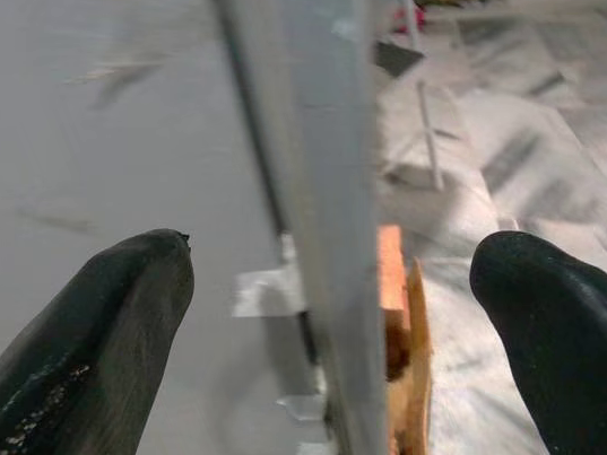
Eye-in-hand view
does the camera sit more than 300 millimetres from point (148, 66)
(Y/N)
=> N
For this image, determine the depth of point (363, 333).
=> Point (363, 333) sits about 259 millimetres away.
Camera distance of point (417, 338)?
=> Maybe 901 millimetres.
